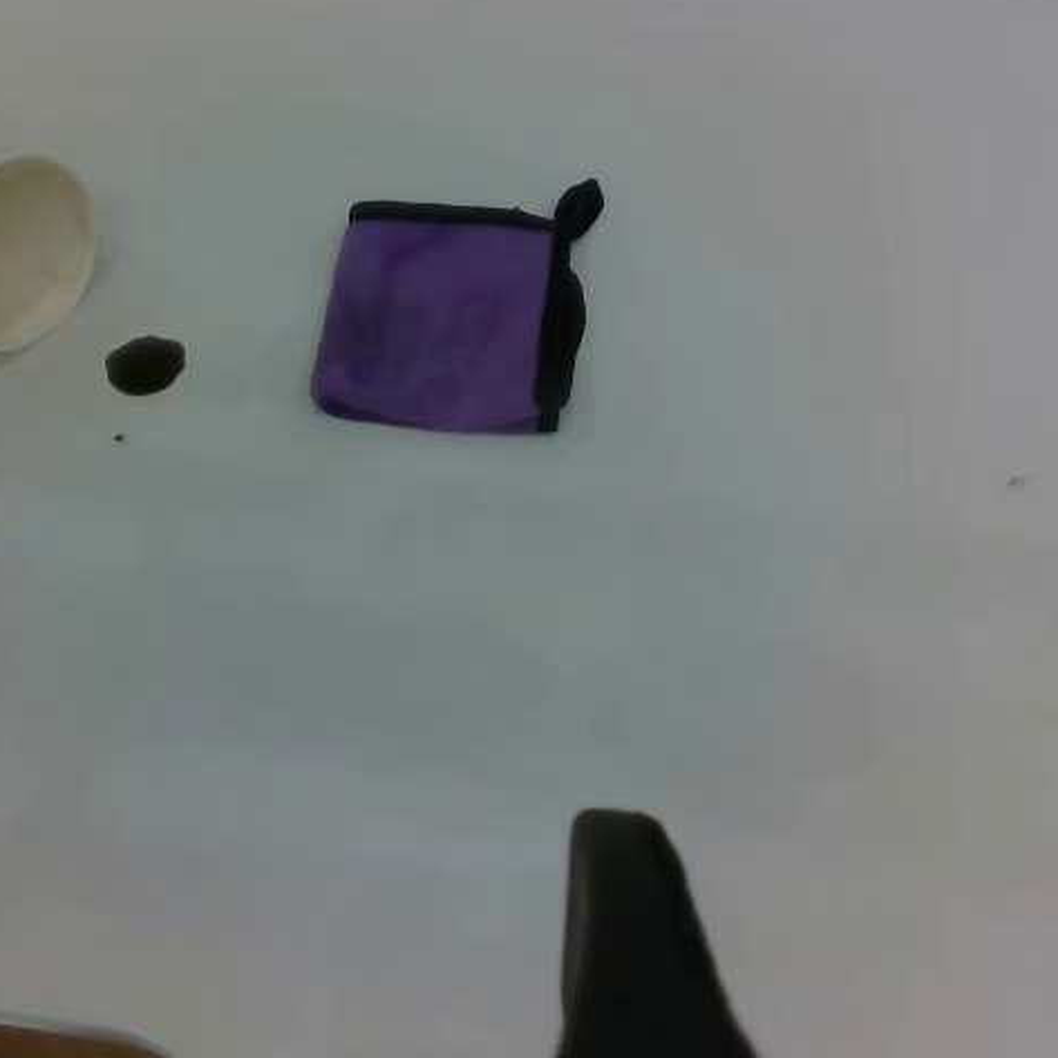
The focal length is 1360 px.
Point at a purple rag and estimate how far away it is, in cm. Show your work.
Location: (457, 318)
Edge pixels: (334, 279), (584, 318)
Size in the image = sqrt((584 - 334)^2 + (318 - 279)^2) = 253 px
True size ≈ 11.2 cm
Depth = focal length * true size / size in the image = 1360 * 11.2 / 253 = 60.2 cm
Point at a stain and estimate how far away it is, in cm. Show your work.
Location: (148, 363)
Edge pixels: (106, 365), (184, 365)
Size in the image = 184 - 106 = 78 px
True size ≈ 3.5 cm
Depth = focal length * true size / size in the image = 1360 * 3.5 / 78 = 61.0 cm
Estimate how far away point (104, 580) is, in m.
0.551
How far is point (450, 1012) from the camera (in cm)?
45.2
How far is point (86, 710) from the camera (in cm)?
52.1
